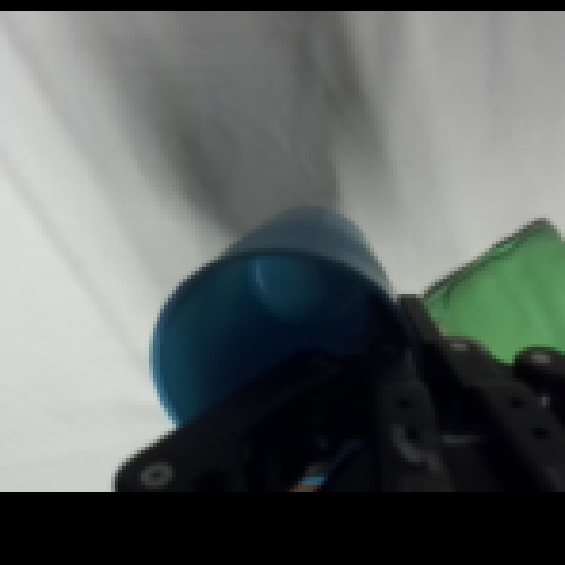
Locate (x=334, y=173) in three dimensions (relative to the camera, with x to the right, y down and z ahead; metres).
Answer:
(0.026, -0.054, 0.224)

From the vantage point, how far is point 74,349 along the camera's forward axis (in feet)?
0.879

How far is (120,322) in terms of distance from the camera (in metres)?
0.261

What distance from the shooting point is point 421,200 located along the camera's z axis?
0.232m

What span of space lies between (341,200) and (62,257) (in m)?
0.143

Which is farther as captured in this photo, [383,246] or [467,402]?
[383,246]

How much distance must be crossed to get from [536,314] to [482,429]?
0.168m

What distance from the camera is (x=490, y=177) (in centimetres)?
22.7

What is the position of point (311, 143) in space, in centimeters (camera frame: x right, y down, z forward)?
(1.4, -6.7, 21.7)

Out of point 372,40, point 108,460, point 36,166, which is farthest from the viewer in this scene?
point 108,460

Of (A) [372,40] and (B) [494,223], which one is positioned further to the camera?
(B) [494,223]

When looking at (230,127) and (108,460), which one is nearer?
(230,127)

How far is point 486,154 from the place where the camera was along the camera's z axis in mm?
221

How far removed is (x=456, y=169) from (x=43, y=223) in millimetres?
205

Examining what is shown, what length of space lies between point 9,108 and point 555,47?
0.811 feet

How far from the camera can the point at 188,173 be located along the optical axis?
8.77 inches

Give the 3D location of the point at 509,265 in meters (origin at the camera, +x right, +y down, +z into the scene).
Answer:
(0.122, -0.009, 0.239)

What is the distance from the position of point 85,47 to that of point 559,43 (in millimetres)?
210

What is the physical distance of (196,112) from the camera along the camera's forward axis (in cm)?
21.0

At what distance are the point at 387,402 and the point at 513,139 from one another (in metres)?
0.185

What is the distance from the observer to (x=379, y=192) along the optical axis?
0.752 feet

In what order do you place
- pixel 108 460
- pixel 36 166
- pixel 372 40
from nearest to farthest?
pixel 372 40 < pixel 36 166 < pixel 108 460

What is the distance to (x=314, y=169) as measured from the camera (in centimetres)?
22.3
